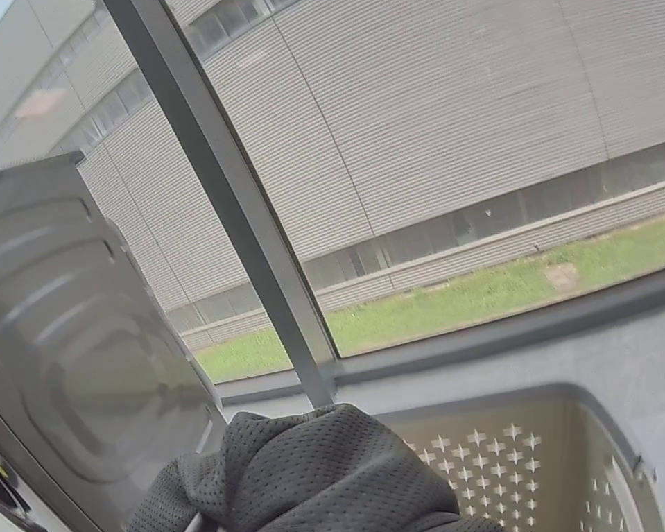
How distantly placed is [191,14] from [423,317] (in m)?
1.003

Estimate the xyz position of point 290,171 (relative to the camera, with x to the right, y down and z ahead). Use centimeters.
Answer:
(-9.9, -24.0, 91.1)

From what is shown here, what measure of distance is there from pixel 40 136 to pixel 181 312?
2.568 feet

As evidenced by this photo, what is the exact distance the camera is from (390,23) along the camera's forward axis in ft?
2.481

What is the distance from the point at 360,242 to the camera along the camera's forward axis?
37.81 inches

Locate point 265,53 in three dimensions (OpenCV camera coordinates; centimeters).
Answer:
(-13.7, -51.6, 80.3)

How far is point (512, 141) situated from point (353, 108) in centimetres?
37.7

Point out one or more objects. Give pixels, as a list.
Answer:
- black fabric (334, 501)

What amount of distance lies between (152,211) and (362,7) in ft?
2.544

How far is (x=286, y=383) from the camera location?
1073 mm

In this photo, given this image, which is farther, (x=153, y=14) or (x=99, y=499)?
(x=153, y=14)

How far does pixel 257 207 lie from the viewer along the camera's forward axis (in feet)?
2.886

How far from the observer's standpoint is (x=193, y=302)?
1.083 metres

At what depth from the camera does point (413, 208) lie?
2.991ft

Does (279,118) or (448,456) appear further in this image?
(279,118)

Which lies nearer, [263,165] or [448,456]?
[448,456]

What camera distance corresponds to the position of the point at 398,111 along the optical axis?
82.9cm

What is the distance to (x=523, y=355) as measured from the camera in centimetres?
88.1
